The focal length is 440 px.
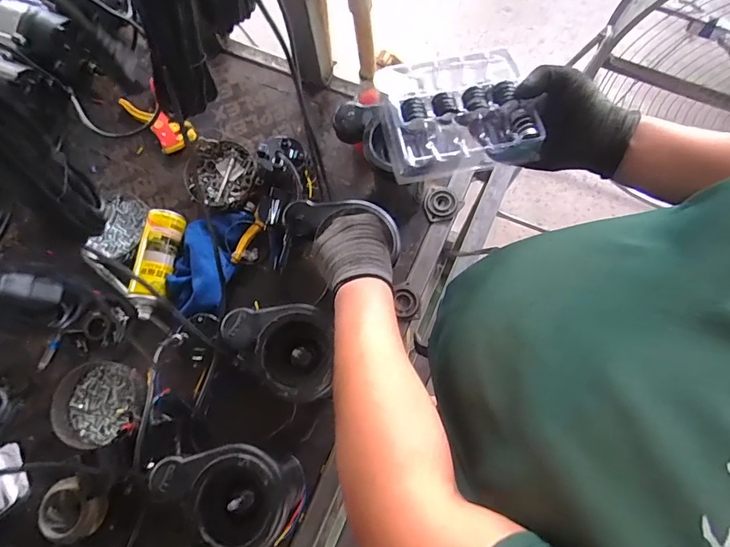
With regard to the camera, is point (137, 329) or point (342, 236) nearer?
point (342, 236)

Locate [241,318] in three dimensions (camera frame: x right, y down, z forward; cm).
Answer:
(-16.6, 6.1, 58.9)

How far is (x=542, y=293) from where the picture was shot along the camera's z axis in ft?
1.19

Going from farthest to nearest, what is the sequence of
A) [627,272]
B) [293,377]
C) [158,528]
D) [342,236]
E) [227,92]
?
1. [227,92]
2. [158,528]
3. [293,377]
4. [342,236]
5. [627,272]

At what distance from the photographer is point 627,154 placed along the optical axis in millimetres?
467

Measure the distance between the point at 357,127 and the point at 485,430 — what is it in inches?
18.57

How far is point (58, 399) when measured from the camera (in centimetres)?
73.5

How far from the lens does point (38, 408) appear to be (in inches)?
29.03

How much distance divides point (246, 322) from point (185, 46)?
331 millimetres

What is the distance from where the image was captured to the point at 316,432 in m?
0.73

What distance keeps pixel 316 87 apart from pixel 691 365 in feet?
2.76

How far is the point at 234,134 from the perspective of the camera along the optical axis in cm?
87.8

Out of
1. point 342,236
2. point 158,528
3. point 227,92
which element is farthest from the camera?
point 227,92

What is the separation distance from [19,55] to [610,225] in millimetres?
1036

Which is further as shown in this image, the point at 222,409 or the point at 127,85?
the point at 127,85

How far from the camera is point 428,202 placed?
803mm

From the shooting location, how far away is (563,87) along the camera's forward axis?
0.47 metres

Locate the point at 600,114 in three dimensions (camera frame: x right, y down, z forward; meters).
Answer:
(0.251, -0.169, 0.465)

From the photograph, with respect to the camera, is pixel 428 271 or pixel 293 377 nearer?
pixel 293 377

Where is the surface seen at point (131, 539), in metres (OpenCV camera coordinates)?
(-0.368, 0.419, 0.688)

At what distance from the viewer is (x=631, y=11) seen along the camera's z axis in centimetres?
98.5

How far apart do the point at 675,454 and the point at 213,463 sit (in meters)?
0.48

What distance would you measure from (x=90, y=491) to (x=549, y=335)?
699 millimetres
